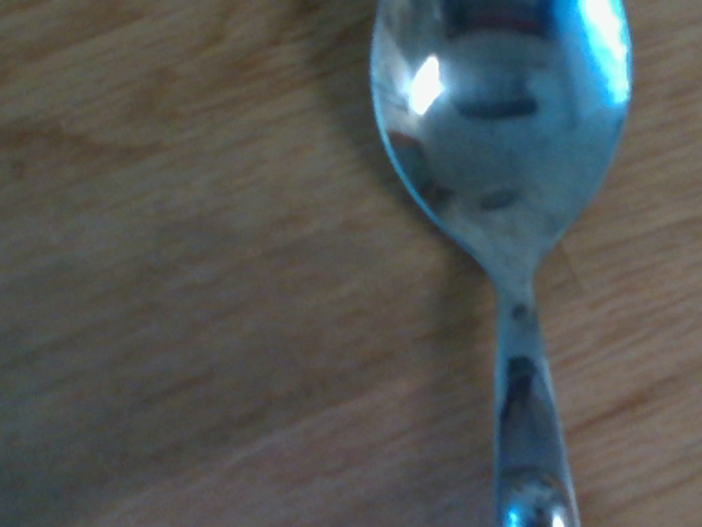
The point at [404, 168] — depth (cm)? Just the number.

17.6

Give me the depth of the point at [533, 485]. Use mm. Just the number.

172

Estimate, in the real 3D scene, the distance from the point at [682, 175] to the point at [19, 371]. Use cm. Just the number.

11.4

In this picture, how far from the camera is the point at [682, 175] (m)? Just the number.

0.187

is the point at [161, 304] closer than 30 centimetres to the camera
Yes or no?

yes

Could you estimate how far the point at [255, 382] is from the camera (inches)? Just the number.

7.2

